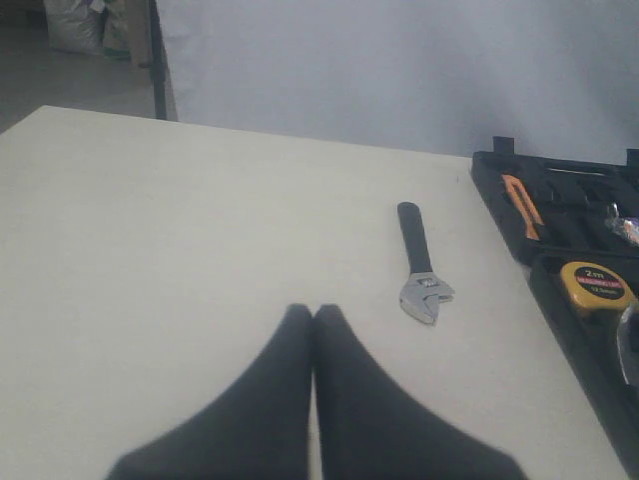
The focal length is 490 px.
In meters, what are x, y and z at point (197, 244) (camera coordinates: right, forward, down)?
(-0.112, 0.457, 0.025)

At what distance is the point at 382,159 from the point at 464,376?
28.8 centimetres

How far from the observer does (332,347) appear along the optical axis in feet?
0.301

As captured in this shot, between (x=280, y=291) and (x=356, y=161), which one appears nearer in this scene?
(x=280, y=291)

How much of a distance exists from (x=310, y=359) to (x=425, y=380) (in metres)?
0.287

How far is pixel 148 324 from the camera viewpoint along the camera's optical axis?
1.333 ft

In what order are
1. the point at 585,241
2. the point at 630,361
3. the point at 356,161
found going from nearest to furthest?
the point at 630,361 < the point at 585,241 < the point at 356,161

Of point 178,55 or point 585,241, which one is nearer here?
point 585,241

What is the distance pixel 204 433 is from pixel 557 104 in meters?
0.639

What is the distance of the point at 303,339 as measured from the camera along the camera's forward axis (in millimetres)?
100

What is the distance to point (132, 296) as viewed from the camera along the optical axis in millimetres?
425

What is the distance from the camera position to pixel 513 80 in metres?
0.593

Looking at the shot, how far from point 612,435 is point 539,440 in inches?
1.71

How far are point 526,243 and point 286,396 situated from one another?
382 mm

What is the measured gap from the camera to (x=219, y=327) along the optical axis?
39.4 centimetres

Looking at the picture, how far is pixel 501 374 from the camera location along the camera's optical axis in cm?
34.9

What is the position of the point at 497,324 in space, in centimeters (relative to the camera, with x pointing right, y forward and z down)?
(13.8, 37.9, 8.2)

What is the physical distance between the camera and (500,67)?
58.6 cm

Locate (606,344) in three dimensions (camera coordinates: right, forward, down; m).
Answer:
(0.193, 0.332, 0.085)

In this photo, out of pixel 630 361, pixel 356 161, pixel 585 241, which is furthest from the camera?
pixel 356 161

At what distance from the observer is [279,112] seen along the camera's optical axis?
709 millimetres

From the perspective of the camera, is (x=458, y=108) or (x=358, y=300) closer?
(x=358, y=300)

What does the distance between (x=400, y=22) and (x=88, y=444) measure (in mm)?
521
